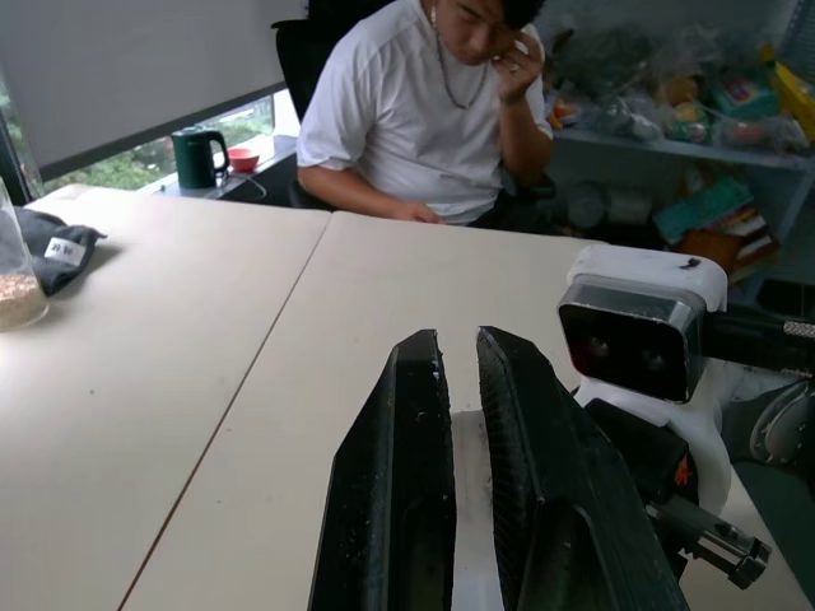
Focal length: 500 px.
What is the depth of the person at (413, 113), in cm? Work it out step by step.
Real size ~ 49.0 cm
Endpoints: (306, 113), (543, 113)
Size in the image = 543 - 306 = 237 px
Distance from the camera = focal length * real size / size in the image = 500 * 49.0 / 237 = 103.4 cm
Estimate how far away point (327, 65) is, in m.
0.920
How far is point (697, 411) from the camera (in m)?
0.168
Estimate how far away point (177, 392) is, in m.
0.389
